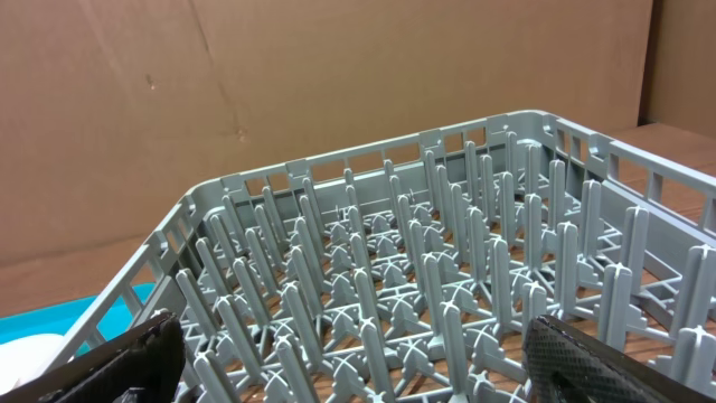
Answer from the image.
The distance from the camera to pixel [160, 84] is 0.55 m.
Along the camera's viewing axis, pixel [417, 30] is 0.54 m out.
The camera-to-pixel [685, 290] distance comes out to 0.25 m.
